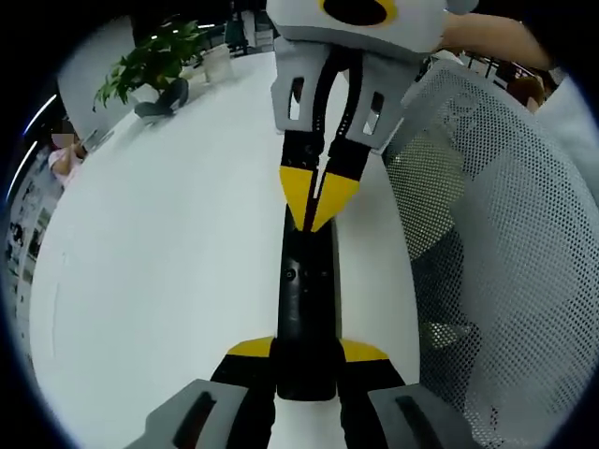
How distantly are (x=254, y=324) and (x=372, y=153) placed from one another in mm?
229

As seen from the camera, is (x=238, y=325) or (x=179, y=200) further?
(x=179, y=200)

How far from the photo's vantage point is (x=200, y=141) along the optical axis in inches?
10.01

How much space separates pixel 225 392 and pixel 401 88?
0.170 meters

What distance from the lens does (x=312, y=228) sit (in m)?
0.141

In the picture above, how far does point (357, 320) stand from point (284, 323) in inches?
2.20

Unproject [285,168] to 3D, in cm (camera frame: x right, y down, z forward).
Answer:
(-1.5, -4.6, 12.2)

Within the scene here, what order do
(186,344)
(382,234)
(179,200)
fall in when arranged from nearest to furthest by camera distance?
(186,344), (382,234), (179,200)

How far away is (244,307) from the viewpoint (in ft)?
0.467

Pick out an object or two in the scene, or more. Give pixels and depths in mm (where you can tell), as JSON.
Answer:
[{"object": "remote control", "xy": [305, 309], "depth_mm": 124}, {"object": "white table", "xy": [168, 243], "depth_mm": 168}, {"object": "green potted plant", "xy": [150, 65]}]

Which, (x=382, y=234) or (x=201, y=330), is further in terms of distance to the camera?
(x=382, y=234)

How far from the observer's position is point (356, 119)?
0.329 ft

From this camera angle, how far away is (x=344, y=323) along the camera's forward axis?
0.448 ft

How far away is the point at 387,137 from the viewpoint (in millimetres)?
104

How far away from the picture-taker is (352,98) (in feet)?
0.322

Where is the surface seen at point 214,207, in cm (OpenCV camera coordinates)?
(-9.9, -3.4, 18.8)

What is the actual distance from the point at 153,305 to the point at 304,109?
0.672 ft

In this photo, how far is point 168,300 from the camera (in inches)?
5.54
